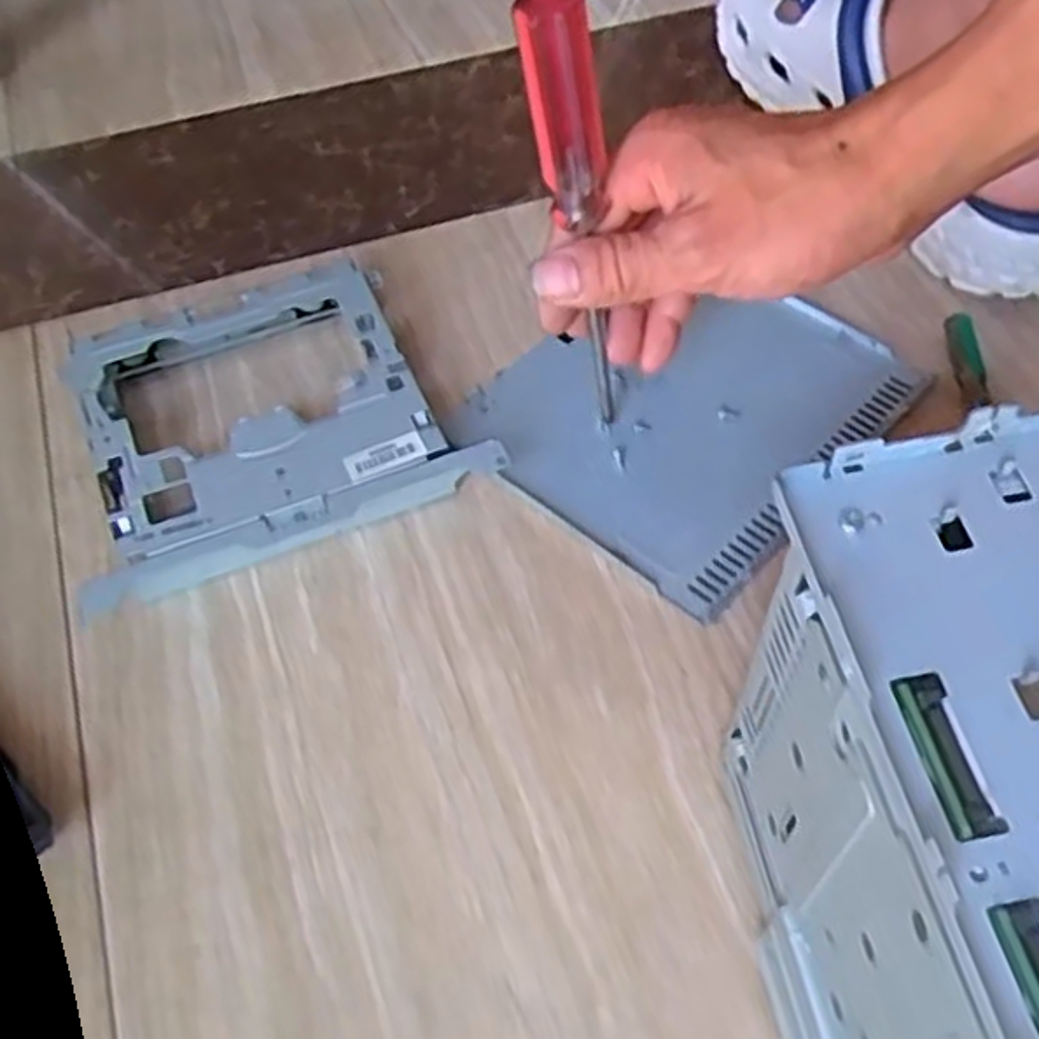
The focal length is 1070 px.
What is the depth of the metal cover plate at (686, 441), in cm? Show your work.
Endpoints: (806, 300), (588, 539)
Real span ≈ 14.9 cm
Span in pixels = sqrt((806 - 588)^2 + (539 - 300)^2) = 323 px
Depth = focal length * real span / span in pixels = 1070 * 14.9 / 323 = 49.4 cm
